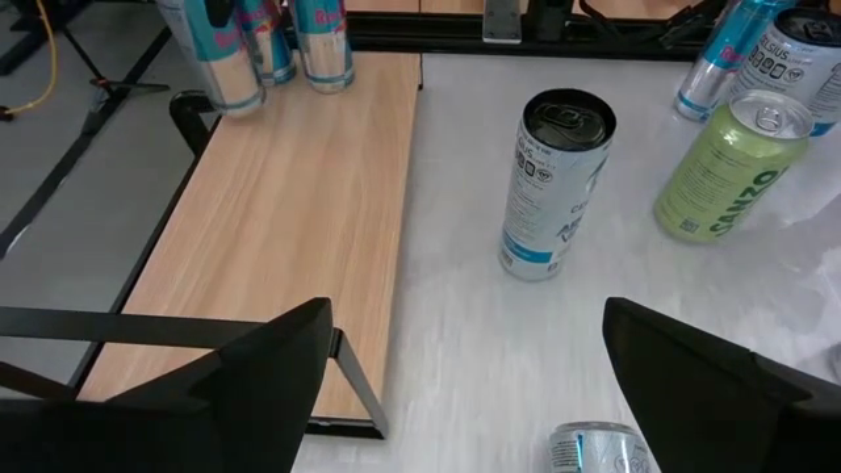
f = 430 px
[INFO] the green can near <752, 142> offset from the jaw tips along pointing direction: 20.6 centimeters
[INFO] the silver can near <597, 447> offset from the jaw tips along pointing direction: 8.9 centimeters
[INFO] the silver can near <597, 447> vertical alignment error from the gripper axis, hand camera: down by 13.6 centimeters
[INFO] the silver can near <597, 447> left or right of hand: right
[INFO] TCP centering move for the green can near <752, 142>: right by 22.0 centimeters, up by 1.9 centimeters
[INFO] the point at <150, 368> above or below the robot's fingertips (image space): below
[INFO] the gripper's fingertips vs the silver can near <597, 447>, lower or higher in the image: higher
